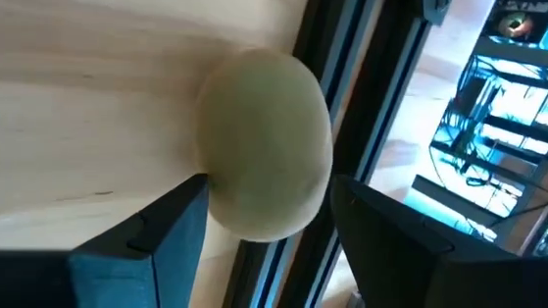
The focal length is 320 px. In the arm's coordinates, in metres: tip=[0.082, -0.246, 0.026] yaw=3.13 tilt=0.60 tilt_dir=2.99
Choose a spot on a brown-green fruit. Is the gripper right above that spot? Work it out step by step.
Brown-green fruit: at (264, 159)
Spot straight below the gripper: (272, 187)
Error right in the image ~ -0.003 m
Error up in the image ~ 0.011 m
Image right, in the arm's axes = (cos(yaw), sin(yaw)) = (cos(3.13), sin(3.13)) = (-1.000, 0.012)
Image up, in the arm's axes = (-sin(yaw), cos(yaw)) = (-0.012, -1.000)
Move = error right * image right + error up * image up = -0.003 * (-1.000, 0.012) + 0.011 * (-0.012, -1.000) = (0.003, -0.011) m
Goal = tip + move = (0.082, -0.246) + (0.003, -0.011) = (0.085, -0.257) m
Length of the move = sqrt(0.003**2 + (-0.011)**2) = 0.011 m
Lined up (within 0.02 m)? 0.011 < 0.02, so yes
